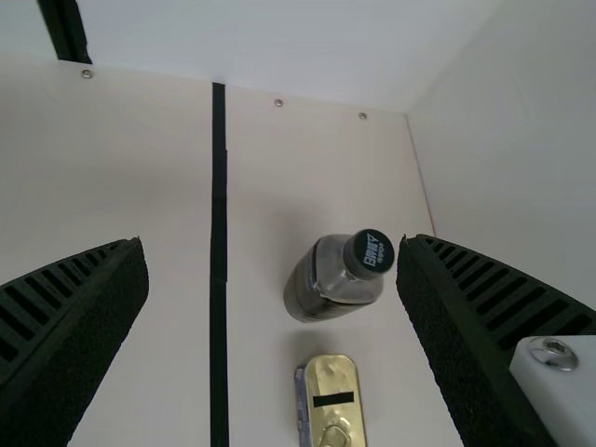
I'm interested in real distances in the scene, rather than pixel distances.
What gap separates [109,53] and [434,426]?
609 millimetres

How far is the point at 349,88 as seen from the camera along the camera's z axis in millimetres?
562

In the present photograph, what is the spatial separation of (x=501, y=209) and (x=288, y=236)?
259 millimetres

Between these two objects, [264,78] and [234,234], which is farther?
[264,78]

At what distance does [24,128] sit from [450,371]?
0.502m

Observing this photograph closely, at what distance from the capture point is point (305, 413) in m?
0.351

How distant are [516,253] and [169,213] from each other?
0.401 meters

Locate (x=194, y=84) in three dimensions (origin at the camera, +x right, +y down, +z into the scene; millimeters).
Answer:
(-147, -195, 512)

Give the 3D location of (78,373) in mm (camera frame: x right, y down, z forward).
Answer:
(-46, 32, 76)

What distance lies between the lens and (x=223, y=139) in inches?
19.32

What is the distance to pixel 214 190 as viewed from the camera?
1.498ft

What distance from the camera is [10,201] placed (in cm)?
37.9

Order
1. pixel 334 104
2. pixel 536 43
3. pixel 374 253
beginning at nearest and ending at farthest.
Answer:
pixel 374 253 → pixel 536 43 → pixel 334 104

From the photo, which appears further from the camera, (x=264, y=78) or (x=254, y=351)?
(x=264, y=78)

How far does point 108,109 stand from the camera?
456mm

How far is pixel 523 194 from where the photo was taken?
407 millimetres

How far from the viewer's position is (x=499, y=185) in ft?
1.437

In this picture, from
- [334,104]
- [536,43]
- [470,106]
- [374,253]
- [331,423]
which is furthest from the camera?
[334,104]

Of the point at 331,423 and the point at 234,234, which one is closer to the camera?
the point at 331,423

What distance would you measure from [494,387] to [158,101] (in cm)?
51.2

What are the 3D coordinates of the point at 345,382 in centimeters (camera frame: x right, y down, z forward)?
(4.7, 16.0, 36.5)

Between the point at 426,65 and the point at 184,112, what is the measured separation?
0.354 metres

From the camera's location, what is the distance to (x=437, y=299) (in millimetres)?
86
